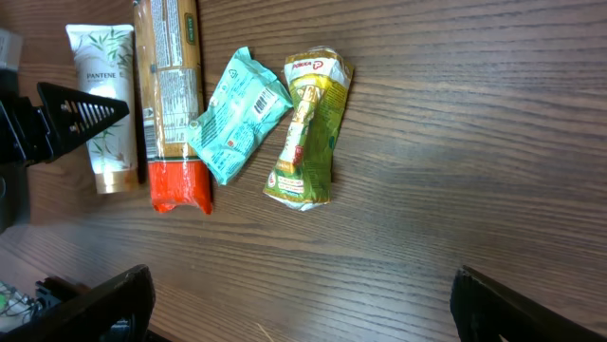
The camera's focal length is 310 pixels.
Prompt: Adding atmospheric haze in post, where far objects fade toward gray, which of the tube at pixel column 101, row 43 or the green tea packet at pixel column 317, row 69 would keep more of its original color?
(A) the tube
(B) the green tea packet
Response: (B)

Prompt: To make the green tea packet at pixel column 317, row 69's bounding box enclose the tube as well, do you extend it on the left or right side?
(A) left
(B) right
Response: (A)

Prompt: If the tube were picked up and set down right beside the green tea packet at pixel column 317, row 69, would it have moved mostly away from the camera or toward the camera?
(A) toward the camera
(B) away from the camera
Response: (A)

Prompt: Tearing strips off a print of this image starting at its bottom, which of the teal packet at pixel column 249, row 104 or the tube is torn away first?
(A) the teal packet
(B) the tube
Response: (A)

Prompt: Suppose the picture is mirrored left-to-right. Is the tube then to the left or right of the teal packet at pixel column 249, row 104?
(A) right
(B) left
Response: (A)

